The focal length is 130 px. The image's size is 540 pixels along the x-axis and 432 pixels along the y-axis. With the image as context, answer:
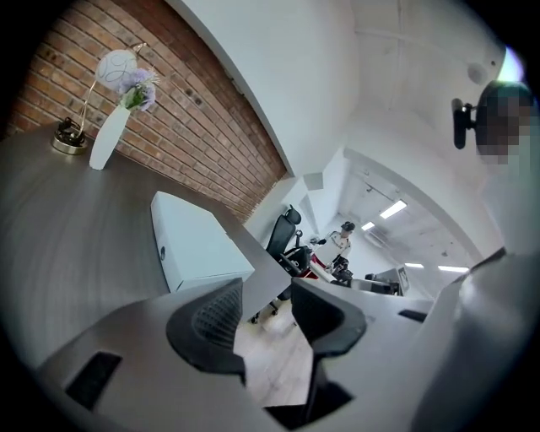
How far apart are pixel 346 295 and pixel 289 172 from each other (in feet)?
4.623

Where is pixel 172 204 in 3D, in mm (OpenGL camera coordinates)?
(-298, 35, -336)

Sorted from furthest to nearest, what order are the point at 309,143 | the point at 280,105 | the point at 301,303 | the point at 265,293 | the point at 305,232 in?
the point at 305,232, the point at 309,143, the point at 280,105, the point at 265,293, the point at 301,303

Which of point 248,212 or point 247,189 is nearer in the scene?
point 247,189

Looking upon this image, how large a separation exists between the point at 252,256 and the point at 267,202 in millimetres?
902

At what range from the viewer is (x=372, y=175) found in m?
2.455

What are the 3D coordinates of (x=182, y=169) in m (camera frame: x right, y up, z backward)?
(-0.536, 0.289, -0.673)

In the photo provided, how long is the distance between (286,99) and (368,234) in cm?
636.9

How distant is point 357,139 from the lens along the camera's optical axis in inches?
50.08

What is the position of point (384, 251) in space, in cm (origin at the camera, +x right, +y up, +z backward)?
(518.2, -163.1, -449.5)

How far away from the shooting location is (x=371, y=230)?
4.755 meters

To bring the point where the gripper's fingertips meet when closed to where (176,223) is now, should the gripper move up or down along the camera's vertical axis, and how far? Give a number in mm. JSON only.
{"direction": "up", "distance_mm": 34}

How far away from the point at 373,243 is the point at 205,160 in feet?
22.112

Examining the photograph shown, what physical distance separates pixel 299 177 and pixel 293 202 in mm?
323

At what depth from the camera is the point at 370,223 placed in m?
4.187

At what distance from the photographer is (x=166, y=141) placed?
0.516 m

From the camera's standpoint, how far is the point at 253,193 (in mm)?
1284

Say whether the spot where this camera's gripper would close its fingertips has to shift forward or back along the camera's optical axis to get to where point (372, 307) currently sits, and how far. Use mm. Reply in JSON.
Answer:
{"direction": "back", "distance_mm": 61}

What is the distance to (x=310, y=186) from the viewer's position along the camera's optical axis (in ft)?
5.146

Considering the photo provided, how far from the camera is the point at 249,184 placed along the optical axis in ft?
3.811

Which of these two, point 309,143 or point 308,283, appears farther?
point 309,143

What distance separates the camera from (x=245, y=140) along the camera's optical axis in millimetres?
862

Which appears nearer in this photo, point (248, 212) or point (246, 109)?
point (246, 109)

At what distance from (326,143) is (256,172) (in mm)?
969

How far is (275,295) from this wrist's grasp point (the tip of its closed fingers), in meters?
0.421

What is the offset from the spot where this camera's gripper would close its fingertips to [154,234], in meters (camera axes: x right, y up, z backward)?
(-0.306, 0.006, -0.154)

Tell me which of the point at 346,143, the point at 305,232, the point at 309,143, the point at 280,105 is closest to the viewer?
the point at 280,105
